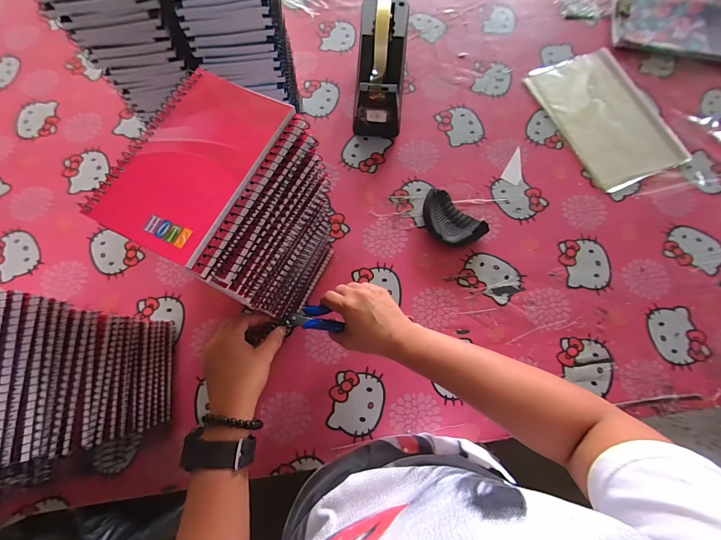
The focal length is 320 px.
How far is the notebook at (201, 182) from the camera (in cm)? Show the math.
Endpoints: (239, 86), (134, 242)
True size ≈ 12.7 cm
Size in the image = √((239 - 134)² + (242 - 86)²) = 188 px
Depth = focal length · true size / size in the image = 320 · 12.7 / 188 = 21.6 cm
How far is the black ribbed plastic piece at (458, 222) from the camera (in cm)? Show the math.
Endpoints: (427, 193), (483, 236)
True size ≈ 10.8 cm
Size in the image = √((483 - 427)² + (236 - 193)²) = 71 px
Depth = focal length · true size / size in the image = 320 · 10.8 / 71 = 48.7 cm
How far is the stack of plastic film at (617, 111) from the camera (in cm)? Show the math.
Endpoints: (566, 60), (649, 176)
True size ≈ 25.0 cm
Size in the image = √((649 - 566)² + (176 - 60)²) = 143 px
Depth = focal length · true size / size in the image = 320 · 25.0 / 143 = 55.9 cm
